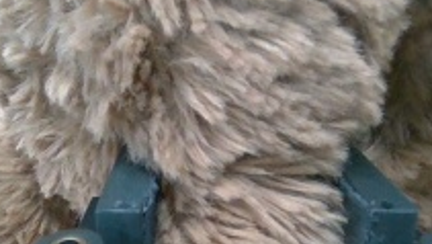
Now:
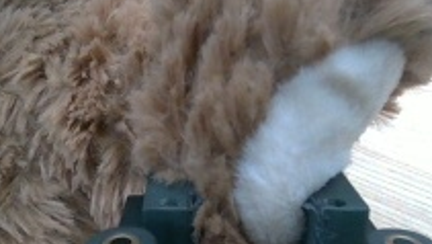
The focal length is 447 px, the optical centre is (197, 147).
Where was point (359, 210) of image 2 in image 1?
on the gripper
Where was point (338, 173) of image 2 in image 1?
on the gripper
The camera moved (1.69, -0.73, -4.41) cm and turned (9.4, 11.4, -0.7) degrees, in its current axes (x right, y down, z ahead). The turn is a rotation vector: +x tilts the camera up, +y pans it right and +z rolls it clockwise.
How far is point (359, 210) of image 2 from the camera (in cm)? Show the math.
Match in image 1: it moves with the camera, so can't triangulate
Depth by eye ≈ 7.6 cm
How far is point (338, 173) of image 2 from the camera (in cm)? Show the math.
Match in image 1: it moves with the camera, so can't triangulate
Depth by eye ≈ 8.8 cm
